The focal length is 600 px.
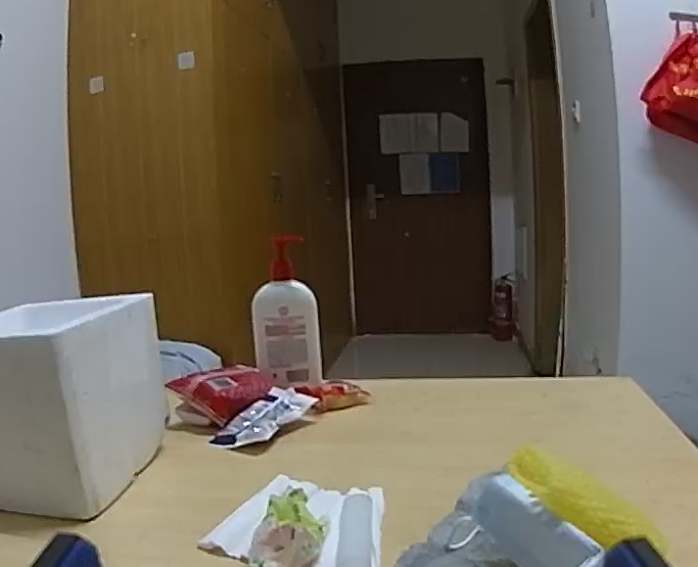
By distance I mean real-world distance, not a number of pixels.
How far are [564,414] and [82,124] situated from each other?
200.1 centimetres

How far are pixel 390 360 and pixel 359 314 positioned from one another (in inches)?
33.27

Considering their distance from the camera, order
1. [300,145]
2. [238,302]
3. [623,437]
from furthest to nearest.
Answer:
[300,145] > [238,302] > [623,437]

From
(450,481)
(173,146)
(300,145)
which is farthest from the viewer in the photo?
(300,145)

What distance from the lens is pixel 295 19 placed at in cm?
305.6

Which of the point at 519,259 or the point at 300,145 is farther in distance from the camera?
the point at 519,259

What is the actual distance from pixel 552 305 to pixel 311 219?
1.398 meters

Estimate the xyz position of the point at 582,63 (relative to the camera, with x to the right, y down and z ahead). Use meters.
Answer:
(0.850, -0.836, 1.999)

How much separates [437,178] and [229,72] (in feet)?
8.289

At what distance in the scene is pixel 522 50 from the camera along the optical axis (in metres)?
3.264

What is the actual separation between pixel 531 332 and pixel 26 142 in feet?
9.480

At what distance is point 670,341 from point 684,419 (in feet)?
0.906

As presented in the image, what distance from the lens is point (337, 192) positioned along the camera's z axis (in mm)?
4118

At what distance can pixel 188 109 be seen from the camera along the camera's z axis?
77.20 inches

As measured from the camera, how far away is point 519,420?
0.630 metres

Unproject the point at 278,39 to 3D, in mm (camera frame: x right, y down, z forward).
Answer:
(-336, -1190, 2735)

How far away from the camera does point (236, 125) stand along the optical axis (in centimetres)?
217.7

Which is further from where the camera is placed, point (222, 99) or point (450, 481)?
point (222, 99)

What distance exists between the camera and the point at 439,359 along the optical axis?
12.270 feet

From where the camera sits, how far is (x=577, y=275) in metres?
2.337

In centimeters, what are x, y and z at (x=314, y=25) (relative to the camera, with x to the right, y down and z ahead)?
(-21.2, -163.3, 354.5)

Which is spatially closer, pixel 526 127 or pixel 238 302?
pixel 238 302

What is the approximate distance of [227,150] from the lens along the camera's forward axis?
6.862ft
